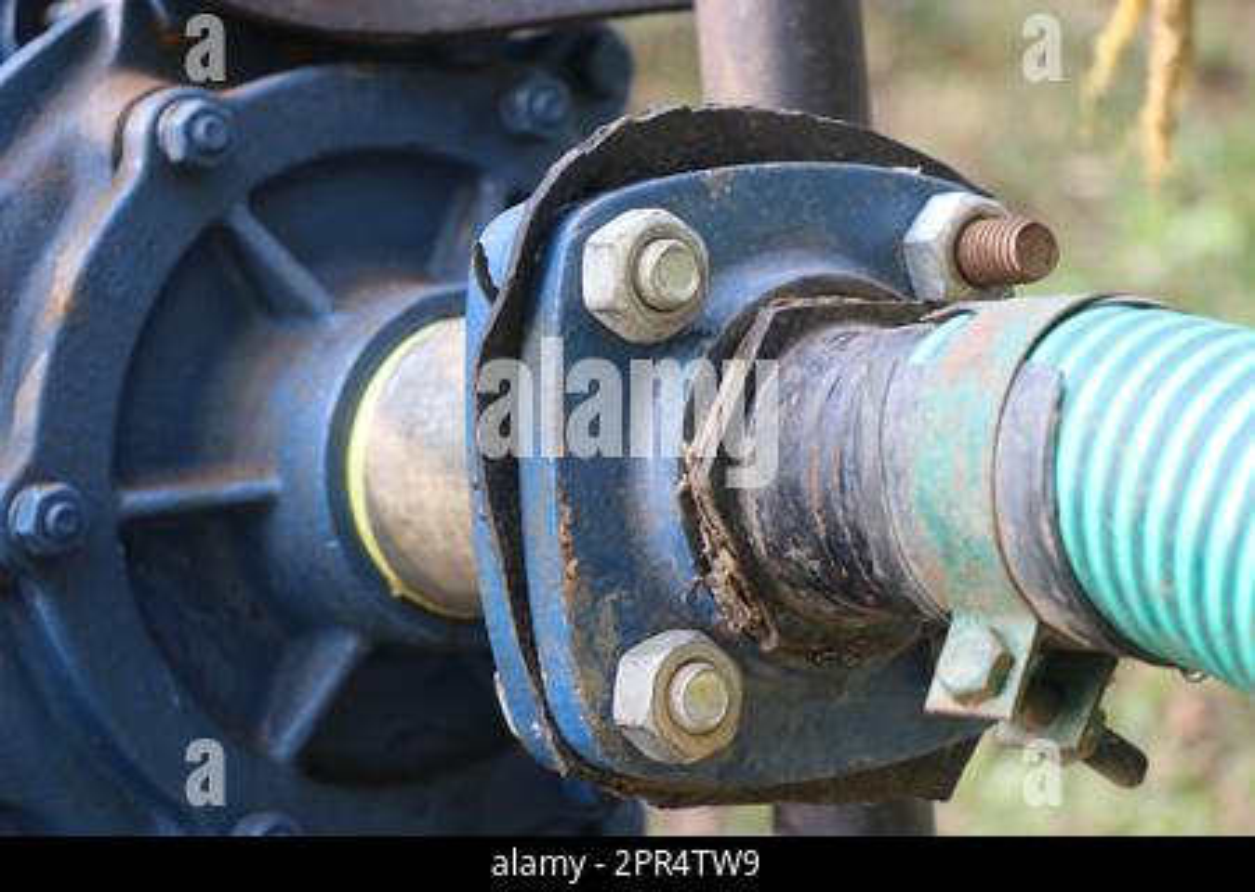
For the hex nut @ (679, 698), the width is 1 inch.
